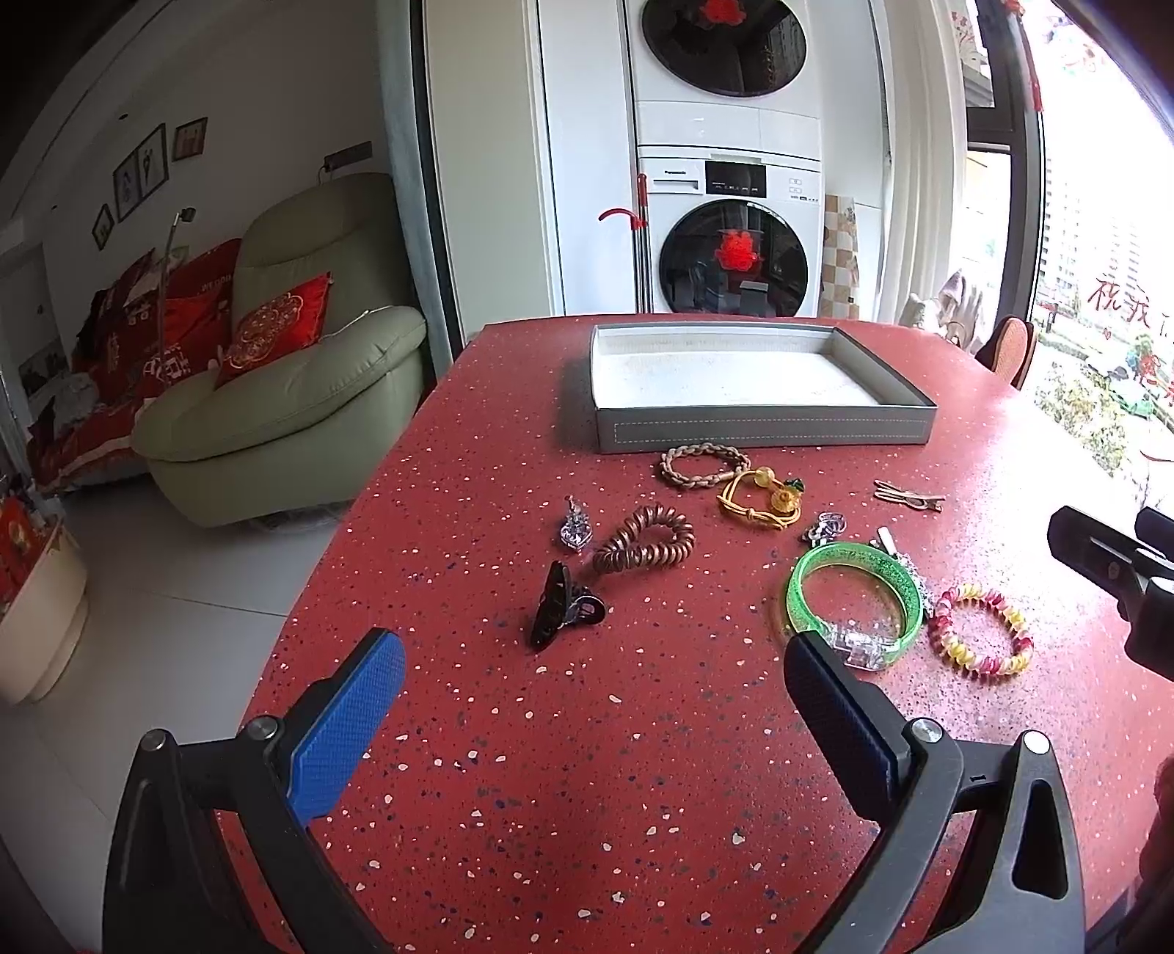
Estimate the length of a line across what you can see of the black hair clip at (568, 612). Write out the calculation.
Physical size ≈ 3.0 cm
Edge pixels: (540, 604), (599, 622)
Apparent size = √((599 - 540)² + (622 - 604)²) = 62 px
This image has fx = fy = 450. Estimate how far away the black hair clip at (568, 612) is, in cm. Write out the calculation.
Depth = focal length · physical size / apparent size = 450 · 3.0 / 62 = 21.8 cm
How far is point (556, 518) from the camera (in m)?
0.281
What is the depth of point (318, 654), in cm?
20.6
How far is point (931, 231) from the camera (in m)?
0.869
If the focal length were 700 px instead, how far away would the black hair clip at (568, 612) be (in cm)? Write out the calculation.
Depth = focal length · physical size / apparent size = 700 · 3.0 / 62 = 33.9 cm
